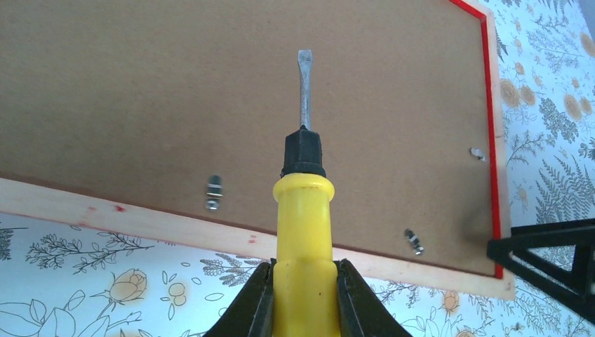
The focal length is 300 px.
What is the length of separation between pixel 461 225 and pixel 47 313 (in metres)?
0.315

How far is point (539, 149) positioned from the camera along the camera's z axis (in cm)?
37.7

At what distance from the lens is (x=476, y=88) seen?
352mm

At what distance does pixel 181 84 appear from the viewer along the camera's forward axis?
21.2 centimetres

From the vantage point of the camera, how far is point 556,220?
0.354 meters

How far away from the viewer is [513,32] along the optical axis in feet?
1.392

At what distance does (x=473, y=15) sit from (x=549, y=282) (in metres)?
0.334

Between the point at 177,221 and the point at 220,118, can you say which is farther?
the point at 220,118

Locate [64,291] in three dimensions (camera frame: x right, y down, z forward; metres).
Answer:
(-0.124, 0.065, 0.159)

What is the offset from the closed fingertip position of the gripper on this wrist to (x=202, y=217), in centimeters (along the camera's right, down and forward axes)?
(-6.4, -0.2, 10.0)

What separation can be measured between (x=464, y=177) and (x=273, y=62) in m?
0.220

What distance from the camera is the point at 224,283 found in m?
0.192

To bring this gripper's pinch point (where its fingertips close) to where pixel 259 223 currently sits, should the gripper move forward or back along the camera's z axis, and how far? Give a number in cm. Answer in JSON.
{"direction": "forward", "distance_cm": 11.5}

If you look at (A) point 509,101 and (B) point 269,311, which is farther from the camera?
(A) point 509,101

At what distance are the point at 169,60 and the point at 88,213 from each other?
11.3cm

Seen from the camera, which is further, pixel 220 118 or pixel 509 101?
pixel 509 101

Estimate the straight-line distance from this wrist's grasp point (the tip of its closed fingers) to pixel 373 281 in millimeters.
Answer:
162

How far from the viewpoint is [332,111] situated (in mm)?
258

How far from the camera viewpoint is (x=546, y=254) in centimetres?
33.2

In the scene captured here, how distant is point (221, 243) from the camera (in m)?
0.196

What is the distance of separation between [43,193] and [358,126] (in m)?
0.223

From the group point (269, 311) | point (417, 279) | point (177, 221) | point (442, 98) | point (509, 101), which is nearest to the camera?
point (269, 311)

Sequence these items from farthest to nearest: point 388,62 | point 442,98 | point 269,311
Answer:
point 442,98
point 388,62
point 269,311

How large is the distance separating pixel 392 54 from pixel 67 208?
0.298 metres

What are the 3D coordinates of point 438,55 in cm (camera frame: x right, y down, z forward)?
(15.7, -12.6, 33.8)

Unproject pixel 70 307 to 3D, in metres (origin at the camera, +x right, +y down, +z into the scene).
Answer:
(-0.121, 0.074, 0.159)

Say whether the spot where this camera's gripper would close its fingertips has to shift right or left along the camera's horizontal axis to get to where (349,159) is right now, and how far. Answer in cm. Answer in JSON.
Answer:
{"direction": "right", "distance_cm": 4.0}
